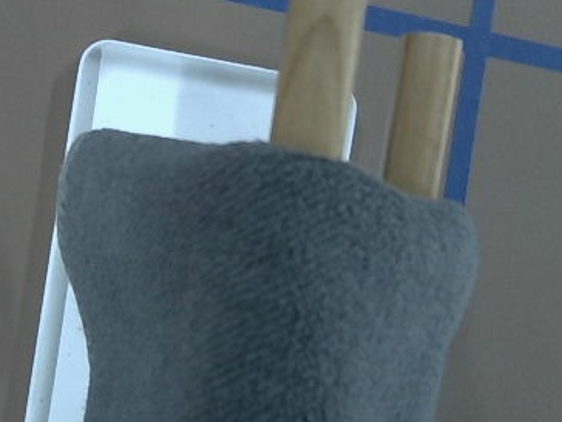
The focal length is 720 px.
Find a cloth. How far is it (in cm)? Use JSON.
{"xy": [274, 297], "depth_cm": 11.9}
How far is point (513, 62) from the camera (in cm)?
30.1
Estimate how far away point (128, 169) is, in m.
0.15
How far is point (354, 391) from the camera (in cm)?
12.0
